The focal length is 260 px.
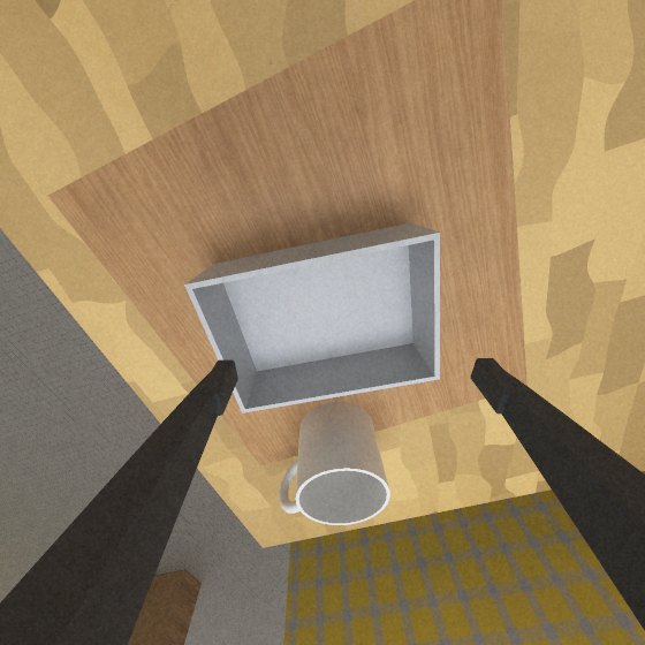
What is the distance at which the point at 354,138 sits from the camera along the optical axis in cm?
18.3

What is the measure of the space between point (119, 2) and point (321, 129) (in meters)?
0.130

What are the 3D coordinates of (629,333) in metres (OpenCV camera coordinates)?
(0.303, 0.011, 0.261)

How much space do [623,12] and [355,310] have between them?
0.803 feet

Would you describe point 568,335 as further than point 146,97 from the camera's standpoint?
Yes

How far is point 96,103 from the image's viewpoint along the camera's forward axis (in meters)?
0.170

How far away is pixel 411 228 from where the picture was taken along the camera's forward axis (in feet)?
0.615

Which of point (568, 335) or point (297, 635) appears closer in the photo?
point (568, 335)

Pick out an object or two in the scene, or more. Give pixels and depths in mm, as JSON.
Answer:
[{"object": "bin", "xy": [326, 316], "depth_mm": 239}, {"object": "mug", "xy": [333, 449], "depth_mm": 236}]

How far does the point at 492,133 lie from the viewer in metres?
0.184

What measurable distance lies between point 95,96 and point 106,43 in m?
0.030

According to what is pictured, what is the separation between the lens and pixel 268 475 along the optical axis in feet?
1.119

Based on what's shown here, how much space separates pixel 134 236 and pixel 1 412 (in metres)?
1.524

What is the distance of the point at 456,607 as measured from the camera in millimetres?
401

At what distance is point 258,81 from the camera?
0.168 m

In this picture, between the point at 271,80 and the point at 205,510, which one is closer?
the point at 271,80

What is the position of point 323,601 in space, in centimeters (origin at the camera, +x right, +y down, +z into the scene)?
(0.1, 47.7, 45.2)

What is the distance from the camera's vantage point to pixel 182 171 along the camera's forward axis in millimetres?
188
